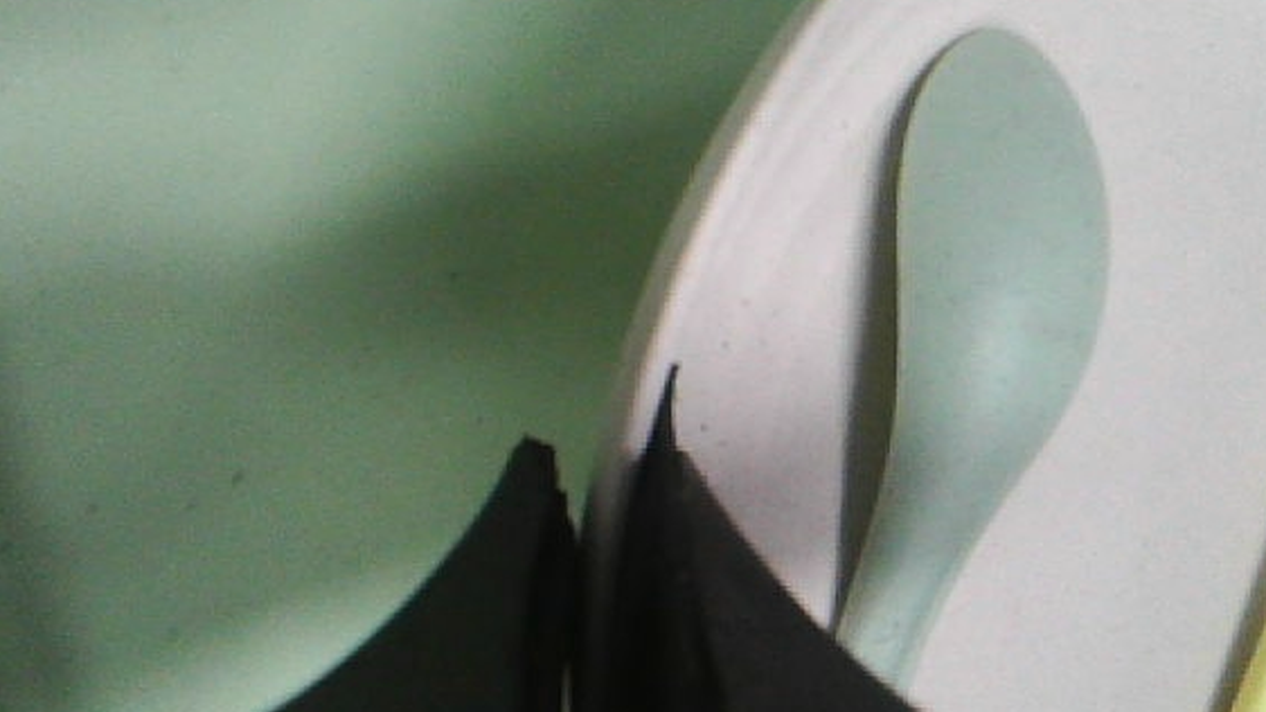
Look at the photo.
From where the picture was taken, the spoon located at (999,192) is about 16.6cm away.
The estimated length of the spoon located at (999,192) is 8.3cm.
